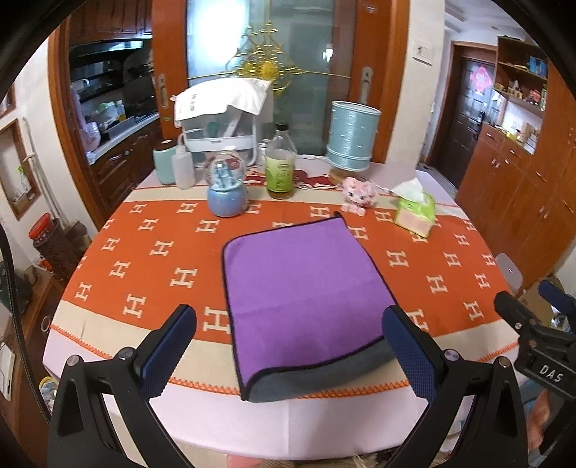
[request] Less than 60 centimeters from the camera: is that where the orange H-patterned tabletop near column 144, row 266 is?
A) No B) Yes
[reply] B
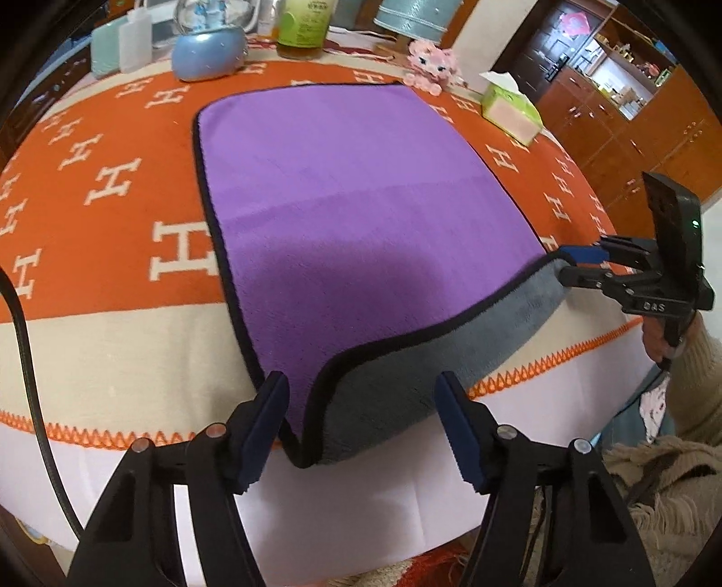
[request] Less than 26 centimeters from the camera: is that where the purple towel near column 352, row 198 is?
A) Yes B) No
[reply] A
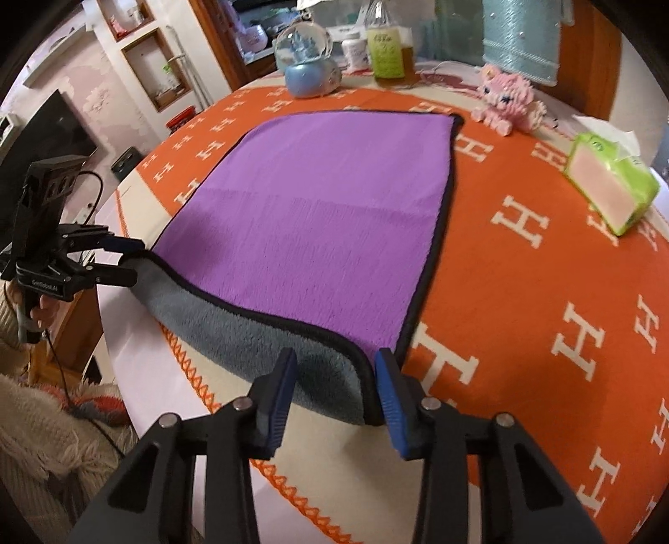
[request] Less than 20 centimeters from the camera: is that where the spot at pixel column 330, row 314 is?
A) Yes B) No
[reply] A
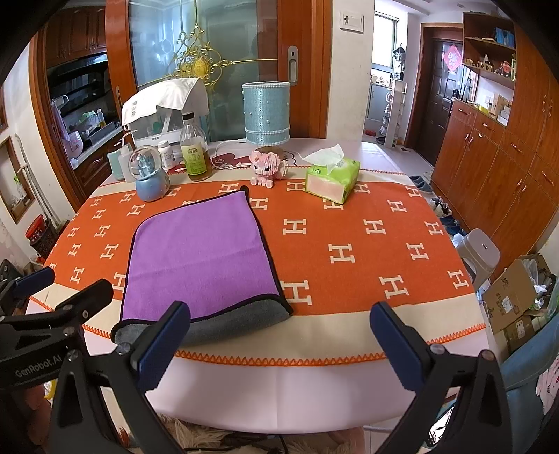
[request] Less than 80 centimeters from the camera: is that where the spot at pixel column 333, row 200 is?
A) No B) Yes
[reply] B
